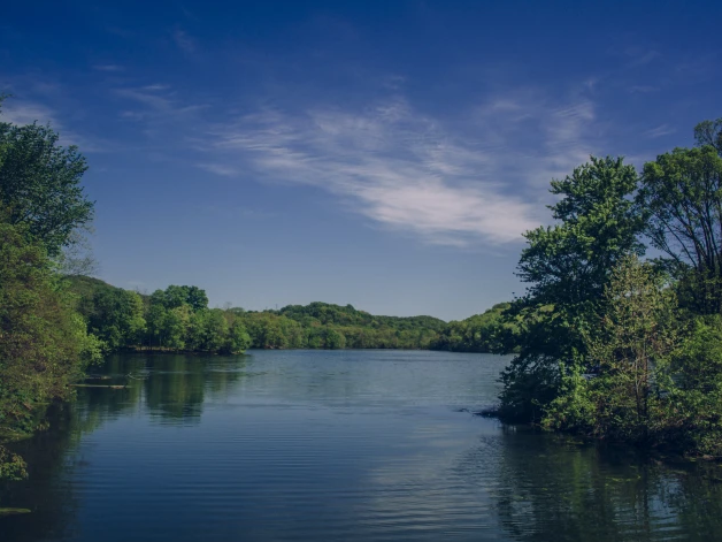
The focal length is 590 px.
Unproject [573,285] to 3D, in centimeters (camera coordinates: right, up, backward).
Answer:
(1157, -82, -3172)

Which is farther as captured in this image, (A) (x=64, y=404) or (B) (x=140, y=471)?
(A) (x=64, y=404)

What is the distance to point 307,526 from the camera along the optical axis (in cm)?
1474

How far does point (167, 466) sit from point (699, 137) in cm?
3369

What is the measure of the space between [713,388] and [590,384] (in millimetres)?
6404

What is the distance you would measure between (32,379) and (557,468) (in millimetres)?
19840

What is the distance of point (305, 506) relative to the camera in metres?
16.4

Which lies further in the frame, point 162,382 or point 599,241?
point 162,382

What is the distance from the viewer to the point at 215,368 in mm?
77274

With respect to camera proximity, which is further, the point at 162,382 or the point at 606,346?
the point at 162,382

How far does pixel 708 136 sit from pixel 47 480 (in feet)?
121

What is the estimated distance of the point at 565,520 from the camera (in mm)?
15622

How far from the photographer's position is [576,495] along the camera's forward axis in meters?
18.3

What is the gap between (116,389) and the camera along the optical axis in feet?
153

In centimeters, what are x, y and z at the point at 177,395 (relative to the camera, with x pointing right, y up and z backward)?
(-1392, -946, -4485)

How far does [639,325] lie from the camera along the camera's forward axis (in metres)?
26.4

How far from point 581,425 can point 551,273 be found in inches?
323

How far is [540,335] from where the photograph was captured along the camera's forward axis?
1299 inches

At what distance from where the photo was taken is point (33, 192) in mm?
32866

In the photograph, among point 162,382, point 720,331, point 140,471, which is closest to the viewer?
point 140,471

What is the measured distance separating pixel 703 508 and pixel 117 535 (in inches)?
632

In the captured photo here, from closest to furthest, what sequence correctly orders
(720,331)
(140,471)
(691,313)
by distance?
1. (140,471)
2. (720,331)
3. (691,313)

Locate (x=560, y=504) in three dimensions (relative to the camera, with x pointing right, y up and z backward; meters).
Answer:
(5.96, -6.97, -17.30)
